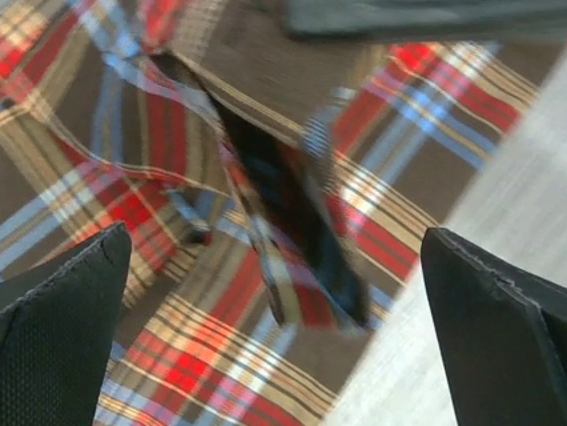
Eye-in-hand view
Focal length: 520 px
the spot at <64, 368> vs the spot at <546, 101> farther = spot at <546, 101>
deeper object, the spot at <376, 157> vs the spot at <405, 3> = spot at <376, 157>
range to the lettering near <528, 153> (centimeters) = not in the image
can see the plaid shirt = true
